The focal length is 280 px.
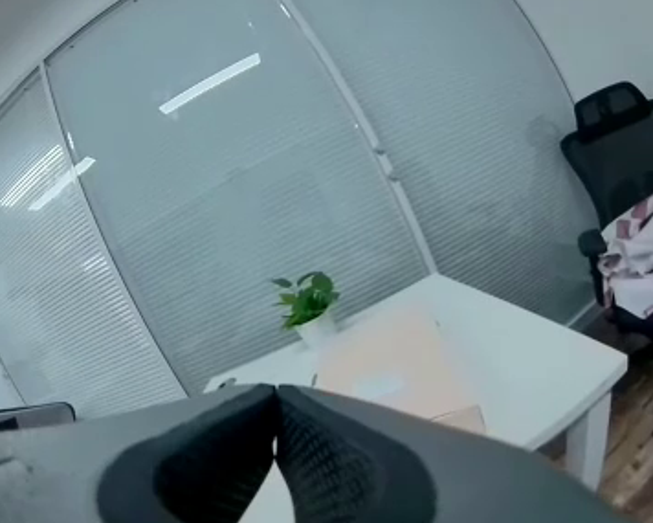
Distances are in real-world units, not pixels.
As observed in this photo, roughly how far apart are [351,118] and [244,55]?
0.469 metres

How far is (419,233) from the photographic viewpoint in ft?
3.263

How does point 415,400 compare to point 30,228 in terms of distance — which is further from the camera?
point 30,228

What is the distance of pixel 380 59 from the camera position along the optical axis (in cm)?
90.5

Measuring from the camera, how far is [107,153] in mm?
836

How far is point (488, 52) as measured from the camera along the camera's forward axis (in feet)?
3.098

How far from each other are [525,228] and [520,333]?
2.753ft

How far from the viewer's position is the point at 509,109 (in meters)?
0.983

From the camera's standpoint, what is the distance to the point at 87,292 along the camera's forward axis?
0.891 meters

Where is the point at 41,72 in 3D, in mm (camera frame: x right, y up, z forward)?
(-1295, 895, 705)

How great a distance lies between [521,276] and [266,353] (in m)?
1.082

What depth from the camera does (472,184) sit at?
100.3cm

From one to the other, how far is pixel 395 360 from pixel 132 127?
1157 millimetres

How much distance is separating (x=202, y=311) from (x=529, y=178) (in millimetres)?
1412

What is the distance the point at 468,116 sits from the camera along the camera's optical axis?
968 millimetres

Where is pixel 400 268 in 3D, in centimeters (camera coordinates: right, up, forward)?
(27.3, -2.8, 102.3)

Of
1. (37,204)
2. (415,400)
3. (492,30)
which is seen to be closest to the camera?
(415,400)

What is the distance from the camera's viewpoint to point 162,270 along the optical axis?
0.928m

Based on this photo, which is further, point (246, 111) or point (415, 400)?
point (246, 111)

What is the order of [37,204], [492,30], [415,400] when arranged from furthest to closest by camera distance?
[492,30]
[37,204]
[415,400]

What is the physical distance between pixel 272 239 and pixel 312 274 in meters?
0.283

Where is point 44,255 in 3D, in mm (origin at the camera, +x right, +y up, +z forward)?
(-1228, 9, 845)

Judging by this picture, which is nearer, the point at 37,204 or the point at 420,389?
the point at 420,389
